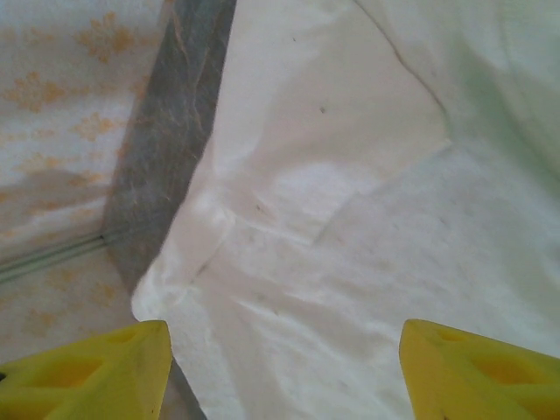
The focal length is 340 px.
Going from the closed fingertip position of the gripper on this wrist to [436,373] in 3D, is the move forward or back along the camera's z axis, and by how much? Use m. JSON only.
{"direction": "back", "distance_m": 0.019}

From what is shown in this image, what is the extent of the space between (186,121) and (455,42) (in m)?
0.253

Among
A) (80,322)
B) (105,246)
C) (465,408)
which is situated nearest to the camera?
(465,408)

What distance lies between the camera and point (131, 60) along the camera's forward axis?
36.5 centimetres

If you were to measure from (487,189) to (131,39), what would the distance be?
1.134 feet

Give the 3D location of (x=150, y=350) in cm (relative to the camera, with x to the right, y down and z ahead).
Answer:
(-3.2, 3.5, 8.2)

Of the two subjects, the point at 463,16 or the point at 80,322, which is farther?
the point at 80,322

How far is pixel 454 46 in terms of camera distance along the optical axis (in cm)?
15.3

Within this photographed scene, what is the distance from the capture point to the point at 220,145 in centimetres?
26.8

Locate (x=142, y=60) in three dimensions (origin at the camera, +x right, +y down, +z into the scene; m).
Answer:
(-0.152, -0.158, 0.366)

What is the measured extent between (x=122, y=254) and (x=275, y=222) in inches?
19.74

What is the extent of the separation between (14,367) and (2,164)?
45.7cm

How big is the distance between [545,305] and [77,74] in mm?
424

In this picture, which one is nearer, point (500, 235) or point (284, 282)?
point (500, 235)

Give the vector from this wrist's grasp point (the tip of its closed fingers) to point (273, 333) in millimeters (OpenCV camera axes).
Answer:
(-10, 90, 243)

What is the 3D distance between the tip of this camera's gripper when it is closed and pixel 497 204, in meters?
0.125

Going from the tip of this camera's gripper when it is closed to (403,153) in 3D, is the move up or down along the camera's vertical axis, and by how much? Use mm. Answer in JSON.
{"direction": "up", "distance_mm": 63}

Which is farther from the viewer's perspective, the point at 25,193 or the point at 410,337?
the point at 25,193

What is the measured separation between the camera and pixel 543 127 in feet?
0.455

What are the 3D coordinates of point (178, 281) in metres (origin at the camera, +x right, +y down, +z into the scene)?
(-0.142, 0.100, 0.460)

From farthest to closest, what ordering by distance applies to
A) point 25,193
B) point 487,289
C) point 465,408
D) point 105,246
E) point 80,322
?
point 105,246 > point 80,322 > point 25,193 > point 487,289 > point 465,408

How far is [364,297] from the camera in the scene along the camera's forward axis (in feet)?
0.766

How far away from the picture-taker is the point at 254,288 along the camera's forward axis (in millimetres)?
334

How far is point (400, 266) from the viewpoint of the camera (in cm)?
20.6

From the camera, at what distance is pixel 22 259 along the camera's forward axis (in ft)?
2.235

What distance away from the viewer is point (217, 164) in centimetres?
27.8

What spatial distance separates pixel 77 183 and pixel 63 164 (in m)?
0.068
